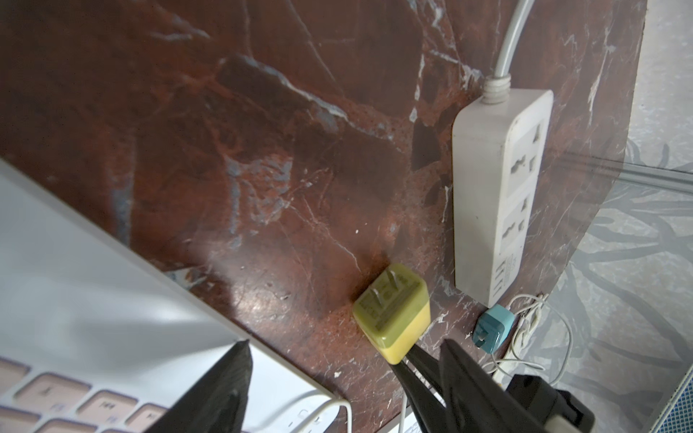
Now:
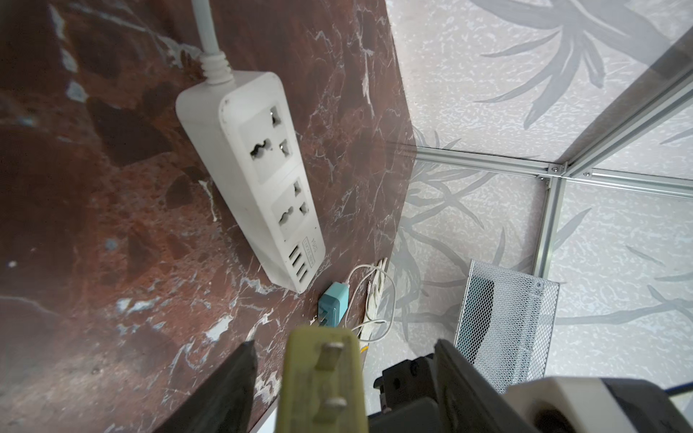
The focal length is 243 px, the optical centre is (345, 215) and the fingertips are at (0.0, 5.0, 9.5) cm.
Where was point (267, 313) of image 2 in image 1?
[444, 313]
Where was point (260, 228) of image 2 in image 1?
[483, 237]
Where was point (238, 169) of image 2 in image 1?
[498, 182]
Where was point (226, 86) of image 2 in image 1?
[504, 105]
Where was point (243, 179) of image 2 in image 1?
[498, 192]
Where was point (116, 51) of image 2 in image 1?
[438, 82]
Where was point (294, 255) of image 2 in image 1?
[499, 269]
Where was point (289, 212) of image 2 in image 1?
[511, 227]
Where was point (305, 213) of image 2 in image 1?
[520, 231]
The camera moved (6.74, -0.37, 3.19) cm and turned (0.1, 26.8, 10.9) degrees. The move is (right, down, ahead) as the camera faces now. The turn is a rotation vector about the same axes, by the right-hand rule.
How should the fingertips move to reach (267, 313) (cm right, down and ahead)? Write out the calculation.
In image 1: (444, 313)
Lens distortion: small
With the camera's turn undone = (444, 313) rotated by (-0.1, -26.8, -10.9) degrees = (341, 297)
Shift in x = 341 - 267 = 74 px
Pixels from centre = 341 - 345 = -4 px
Depth = (focal length * move right - pixels from centre * move ahead) / shift = (243 * 6.74 - (-4) * 3.19) / 74 = (1637.82 - (-12.76)) / 74 = 1650.58 / 74 = 22.3 cm
Right of the camera: about -7.1 cm
Down from the camera: about 8.4 cm
From the fingertips = (right, down, depth) - fingertips = (-7.1, 8.4, 22.3) - (0.0, 5.0, 9.5) = (-7.1, 3.4, 12.8) cm
Between the fingers? no
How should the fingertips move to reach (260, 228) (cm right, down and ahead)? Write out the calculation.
In image 1: (483, 237)
Lens distortion: small
With the camera's turn undone = (483, 237) rotated by (-0.1, -26.8, -10.9) degrees = (359, 222)
Shift in x = 359 - 260 = 99 px
Pixels from centre = 359 - 345 = 14 px
Depth = (focal length * move right - pixels from centre * move ahead) / shift = (243 * 6.74 - 14 * 3.19) / 99 = (1637.82 - 44.66) / 99 = 1593.16 / 99 = 16.1 cm
Right of the camera = (x - centre x) * depth / focal length = (260 - 345) * 16.1 / 243 = -5.6 cm
Down from the camera = (y - centre y) * depth / focal length = (228 - 215) * 16.1 / 243 = 0.9 cm
From the fingertips = (right, down, depth) - fingertips = (-5.6, 0.9, 16.1) - (0.0, 5.0, 9.5) = (-5.6, -4.1, 6.6) cm
Between the fingers? no
